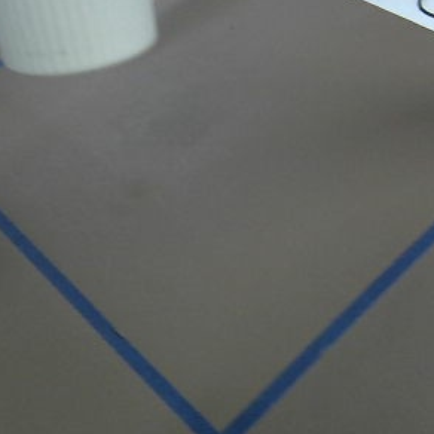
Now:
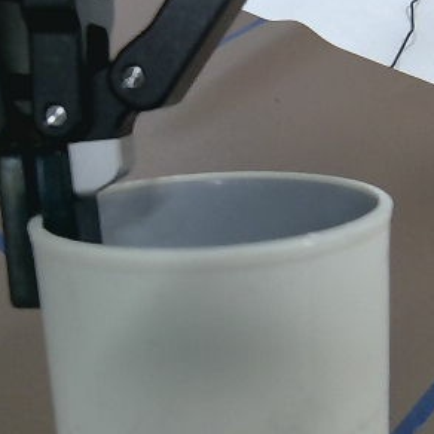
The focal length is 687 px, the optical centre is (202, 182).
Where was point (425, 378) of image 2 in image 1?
[340, 301]
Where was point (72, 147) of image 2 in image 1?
moved
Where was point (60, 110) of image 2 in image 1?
moved
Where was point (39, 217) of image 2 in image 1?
moved
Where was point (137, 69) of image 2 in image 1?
moved
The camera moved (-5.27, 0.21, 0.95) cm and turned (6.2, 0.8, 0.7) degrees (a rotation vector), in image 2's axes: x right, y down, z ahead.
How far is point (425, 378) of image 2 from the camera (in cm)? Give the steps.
Match in image 1: (340, 301)
Lens distortion: small
Without the rotation = (340, 301) rotated by (-6.2, -0.8, -0.7) degrees = (335, 377)
Shift in x = 335 - 425 = -90 px
Pixels from centre = 335 - 202 = 133 px
Depth = (focal length * move right - pixels from centre * move ahead) / shift = (687 * (-5.27) - 133 * 0.95) / (-90) = (-3620.49 - 126.35) / (-90) = -3746.84 / (-90) = 41.6 cm
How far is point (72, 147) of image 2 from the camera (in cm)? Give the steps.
Match in image 1: it moved, so can't triangulate
Depth by eye ≈ 17.2 cm
